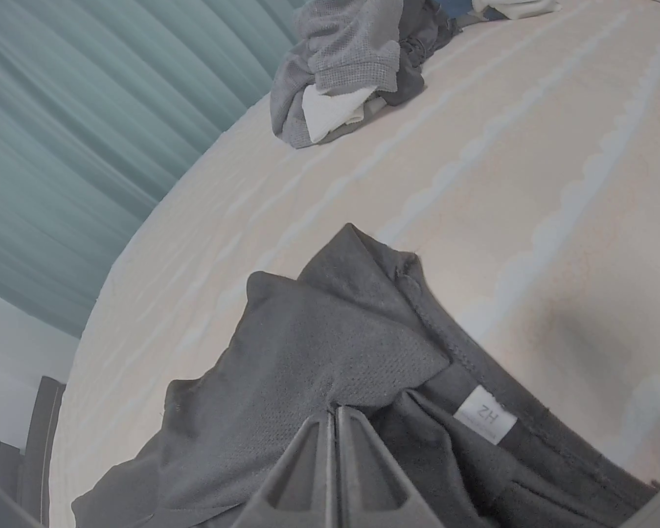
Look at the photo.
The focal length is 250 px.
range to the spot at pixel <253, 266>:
22.0 centimeters
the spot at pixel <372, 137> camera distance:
23.4 centimeters
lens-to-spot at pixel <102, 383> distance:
35.4 centimeters
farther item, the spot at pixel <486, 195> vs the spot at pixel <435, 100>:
The spot at pixel <435, 100>
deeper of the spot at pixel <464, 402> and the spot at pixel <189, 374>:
The spot at pixel <189, 374>
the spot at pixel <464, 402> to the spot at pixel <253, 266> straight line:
18.9 centimeters
